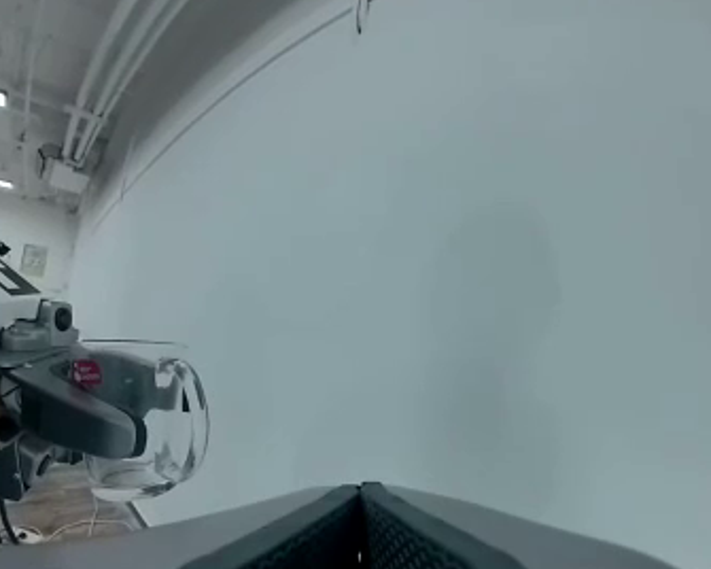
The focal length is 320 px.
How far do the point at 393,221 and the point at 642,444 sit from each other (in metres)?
0.54

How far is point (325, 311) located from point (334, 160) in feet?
1.17

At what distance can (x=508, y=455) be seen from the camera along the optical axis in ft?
1.32

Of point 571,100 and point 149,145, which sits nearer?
point 571,100

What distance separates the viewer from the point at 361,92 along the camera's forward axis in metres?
0.74

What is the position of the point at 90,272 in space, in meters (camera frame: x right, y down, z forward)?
(-2.568, -0.172, 2.623)

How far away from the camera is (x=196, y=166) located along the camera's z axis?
1274mm

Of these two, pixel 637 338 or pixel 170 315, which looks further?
pixel 170 315

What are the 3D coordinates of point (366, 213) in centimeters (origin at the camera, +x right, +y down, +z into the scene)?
(2.2, -14.6, 65.6)

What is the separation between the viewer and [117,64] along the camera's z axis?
160.2 centimetres

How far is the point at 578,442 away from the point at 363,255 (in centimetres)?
48.5

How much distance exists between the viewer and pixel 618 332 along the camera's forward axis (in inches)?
13.84

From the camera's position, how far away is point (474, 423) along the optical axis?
0.44m

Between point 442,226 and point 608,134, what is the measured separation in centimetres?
30.6

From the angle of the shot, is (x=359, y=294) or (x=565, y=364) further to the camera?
(x=359, y=294)

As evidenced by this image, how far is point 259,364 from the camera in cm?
77.3

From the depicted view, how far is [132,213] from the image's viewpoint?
72.91 inches
